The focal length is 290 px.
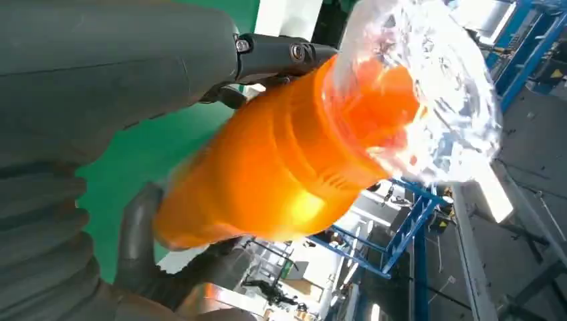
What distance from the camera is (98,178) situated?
18.23 inches

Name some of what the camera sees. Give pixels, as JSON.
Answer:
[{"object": "bottle", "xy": [281, 174]}]
